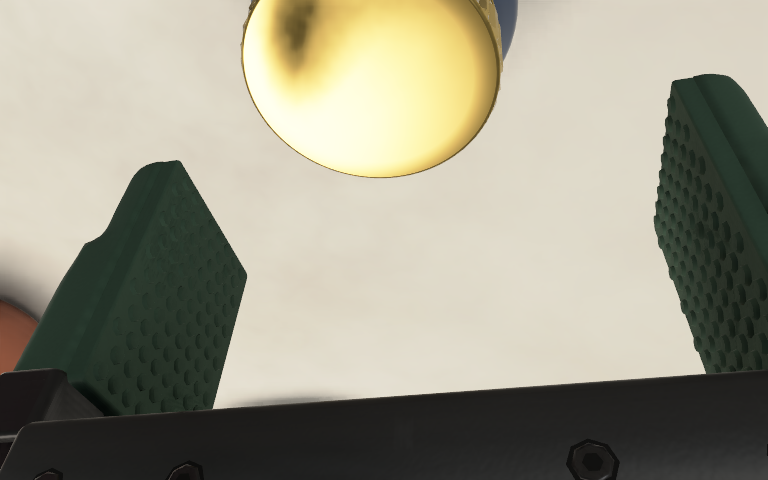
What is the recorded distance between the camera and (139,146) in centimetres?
31.1

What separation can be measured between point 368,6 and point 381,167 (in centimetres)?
4.8

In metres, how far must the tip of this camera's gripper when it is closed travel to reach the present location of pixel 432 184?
0.18

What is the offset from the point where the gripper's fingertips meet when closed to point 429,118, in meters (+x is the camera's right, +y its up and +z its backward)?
(0.004, 0.022, -0.032)

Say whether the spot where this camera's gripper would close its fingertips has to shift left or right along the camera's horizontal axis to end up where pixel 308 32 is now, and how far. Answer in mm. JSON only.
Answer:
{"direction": "left", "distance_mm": 27}

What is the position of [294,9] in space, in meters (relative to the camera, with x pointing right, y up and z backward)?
(-0.021, 0.054, -0.144)

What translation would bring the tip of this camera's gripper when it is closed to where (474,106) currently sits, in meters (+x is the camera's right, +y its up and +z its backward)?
(0.015, 0.025, -0.028)

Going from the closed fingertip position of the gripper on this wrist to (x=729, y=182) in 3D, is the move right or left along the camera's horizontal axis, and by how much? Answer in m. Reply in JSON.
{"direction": "right", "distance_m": 0.041}

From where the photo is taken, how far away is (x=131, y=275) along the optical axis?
10.6 centimetres

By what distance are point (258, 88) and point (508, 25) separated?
0.07 meters

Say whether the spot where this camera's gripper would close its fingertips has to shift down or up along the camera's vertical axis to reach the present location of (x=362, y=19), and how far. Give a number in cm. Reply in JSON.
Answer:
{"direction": "up", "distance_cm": 4.2}

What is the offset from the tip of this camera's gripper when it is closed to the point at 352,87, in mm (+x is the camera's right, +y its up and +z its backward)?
(-17, 29, -27)

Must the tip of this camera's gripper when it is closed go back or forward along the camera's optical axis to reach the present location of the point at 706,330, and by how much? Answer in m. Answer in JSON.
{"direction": "back", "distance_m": 0.025}

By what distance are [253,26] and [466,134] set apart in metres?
0.06

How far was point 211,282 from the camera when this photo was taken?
0.434ft

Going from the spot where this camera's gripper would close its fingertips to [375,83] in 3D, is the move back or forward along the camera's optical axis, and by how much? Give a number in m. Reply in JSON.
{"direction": "forward", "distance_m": 0.026}

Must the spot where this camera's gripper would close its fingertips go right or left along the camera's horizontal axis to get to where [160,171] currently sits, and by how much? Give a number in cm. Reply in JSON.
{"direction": "left", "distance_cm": 5.4}

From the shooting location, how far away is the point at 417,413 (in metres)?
0.07

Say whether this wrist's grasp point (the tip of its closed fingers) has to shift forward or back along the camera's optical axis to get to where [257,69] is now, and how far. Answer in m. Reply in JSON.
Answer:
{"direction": "forward", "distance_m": 0.026}

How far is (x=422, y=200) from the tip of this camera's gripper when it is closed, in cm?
18.9
